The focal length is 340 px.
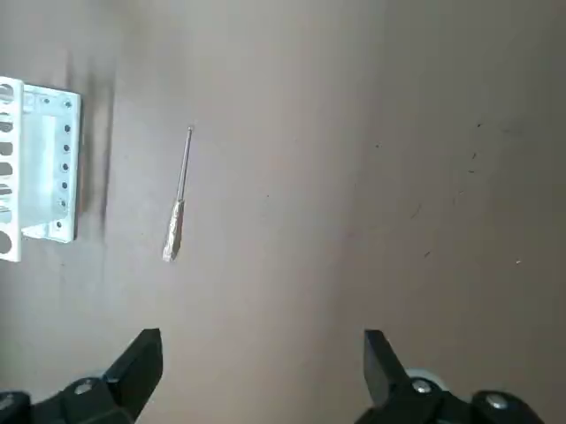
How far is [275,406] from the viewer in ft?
1.718

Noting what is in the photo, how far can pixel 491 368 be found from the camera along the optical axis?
46.4cm

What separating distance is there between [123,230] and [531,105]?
0.562 meters

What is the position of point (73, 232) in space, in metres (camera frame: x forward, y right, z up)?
(0.516, -0.319, -0.029)

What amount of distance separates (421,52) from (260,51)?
0.196 m

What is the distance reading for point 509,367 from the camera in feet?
1.509

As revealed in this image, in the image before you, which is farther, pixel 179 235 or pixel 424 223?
pixel 179 235

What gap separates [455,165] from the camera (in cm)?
42.3

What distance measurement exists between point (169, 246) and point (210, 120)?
190 millimetres

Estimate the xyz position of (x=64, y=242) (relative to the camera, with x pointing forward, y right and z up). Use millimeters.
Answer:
(516, -334, -44)

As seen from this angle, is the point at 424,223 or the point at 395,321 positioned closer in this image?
the point at 424,223

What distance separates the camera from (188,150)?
0.470 metres

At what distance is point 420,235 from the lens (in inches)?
17.53

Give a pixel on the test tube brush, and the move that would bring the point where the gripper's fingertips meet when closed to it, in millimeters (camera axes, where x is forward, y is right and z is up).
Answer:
(175, 209), offset (333, -146, 60)

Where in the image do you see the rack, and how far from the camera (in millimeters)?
(40, 168), 480 millimeters

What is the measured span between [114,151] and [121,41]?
0.147 metres

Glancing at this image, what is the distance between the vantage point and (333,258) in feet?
1.534

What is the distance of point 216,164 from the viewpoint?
468 millimetres
